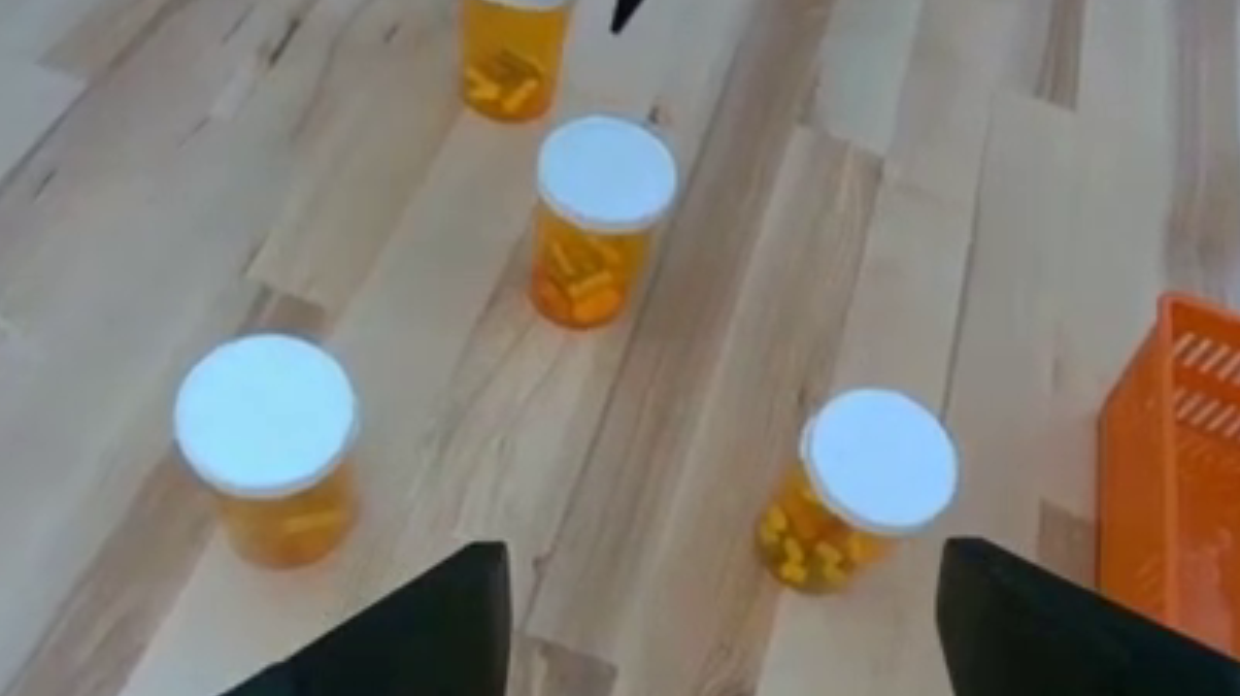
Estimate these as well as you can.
> If this photo were mirrored horizontally, which would appear on the left, the pill bottle near (867, 484) or the white cap near (270, 419)?
a) the white cap b) the pill bottle
b)
> If every pixel's y is replaced by the image height minus y, which side of the pill bottle near (867, 484) does the white cap near (270, 419) land on, left or right?
a) right b) left
b)
